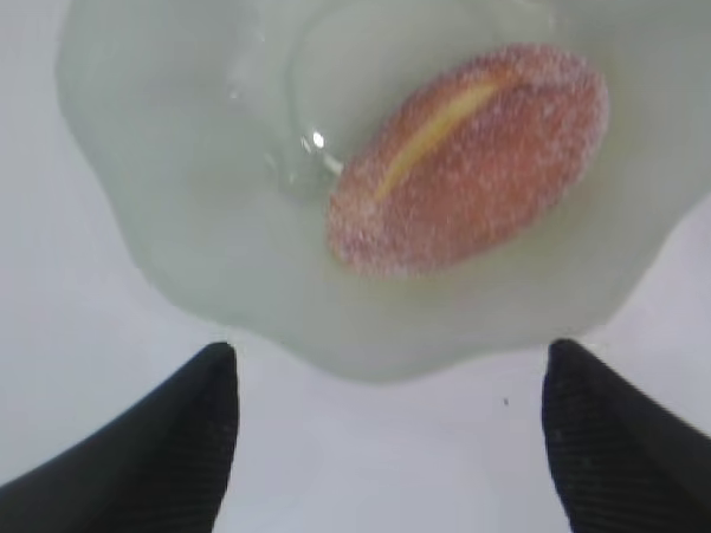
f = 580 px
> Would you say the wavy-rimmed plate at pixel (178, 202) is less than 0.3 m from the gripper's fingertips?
yes
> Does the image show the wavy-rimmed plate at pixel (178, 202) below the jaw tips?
no
